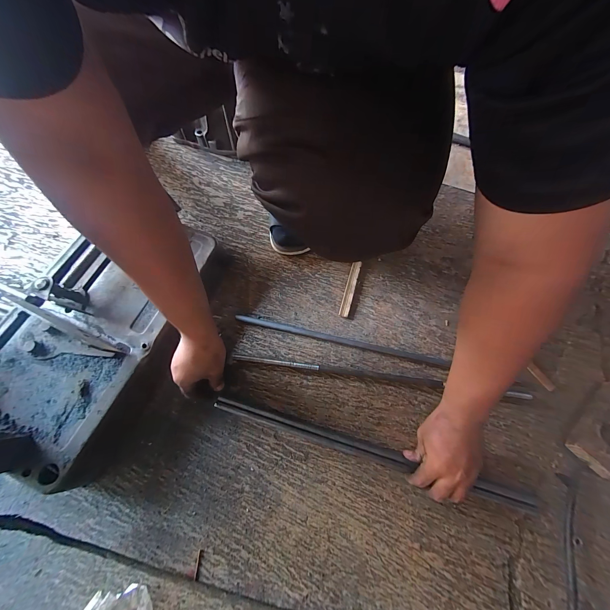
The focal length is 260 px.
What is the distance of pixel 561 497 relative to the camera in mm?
375

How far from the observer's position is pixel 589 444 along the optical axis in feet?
1.24

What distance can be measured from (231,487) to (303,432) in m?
0.14

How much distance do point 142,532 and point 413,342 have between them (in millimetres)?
525

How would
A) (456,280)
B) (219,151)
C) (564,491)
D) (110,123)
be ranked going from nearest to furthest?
1. (110,123)
2. (564,491)
3. (456,280)
4. (219,151)

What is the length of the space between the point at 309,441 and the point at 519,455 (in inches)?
12.99

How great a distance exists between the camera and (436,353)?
1.528 feet

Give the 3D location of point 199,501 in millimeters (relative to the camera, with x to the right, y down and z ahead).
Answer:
(-162, 302, 394)

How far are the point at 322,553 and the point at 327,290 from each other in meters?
0.41

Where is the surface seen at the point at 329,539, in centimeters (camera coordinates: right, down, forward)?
(3.6, 34.3, 37.5)

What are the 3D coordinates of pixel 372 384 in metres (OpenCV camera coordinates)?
(0.119, 0.138, 0.449)

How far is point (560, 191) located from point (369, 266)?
0.37 m

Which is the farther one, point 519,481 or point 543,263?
point 519,481

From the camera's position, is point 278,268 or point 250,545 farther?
point 278,268

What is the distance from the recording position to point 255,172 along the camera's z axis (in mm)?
230

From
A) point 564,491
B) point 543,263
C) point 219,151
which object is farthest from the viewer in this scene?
point 219,151

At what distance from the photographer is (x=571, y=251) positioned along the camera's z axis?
20.6 cm

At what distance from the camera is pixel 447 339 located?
0.47m

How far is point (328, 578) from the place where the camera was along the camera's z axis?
1.180ft

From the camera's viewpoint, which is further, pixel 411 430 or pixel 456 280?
pixel 456 280

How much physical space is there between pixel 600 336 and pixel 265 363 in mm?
612

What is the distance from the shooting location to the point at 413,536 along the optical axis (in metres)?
0.37

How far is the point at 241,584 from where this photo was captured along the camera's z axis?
360mm
